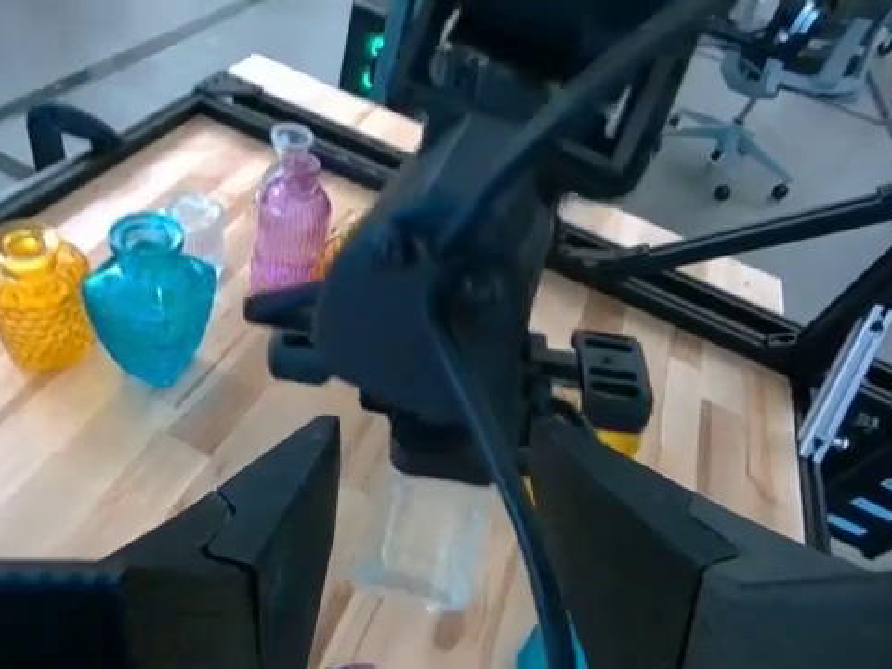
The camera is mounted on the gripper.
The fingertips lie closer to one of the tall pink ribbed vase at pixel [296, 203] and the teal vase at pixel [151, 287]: the teal vase.
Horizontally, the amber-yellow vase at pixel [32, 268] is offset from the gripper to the left.
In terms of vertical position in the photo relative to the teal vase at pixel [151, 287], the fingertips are further down.
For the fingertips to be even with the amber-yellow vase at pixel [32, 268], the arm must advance 29cm.
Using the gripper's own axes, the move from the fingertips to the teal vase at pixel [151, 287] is 17cm to the left, 5cm down and 28cm forward.
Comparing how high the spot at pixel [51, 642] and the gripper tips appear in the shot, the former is lower.
